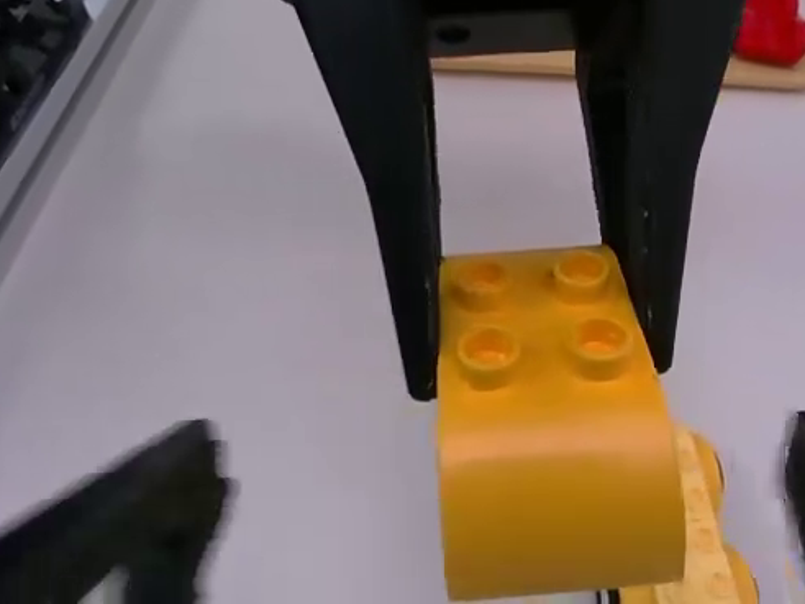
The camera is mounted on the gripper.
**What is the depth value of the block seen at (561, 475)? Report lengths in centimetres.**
It's about 8 cm away.

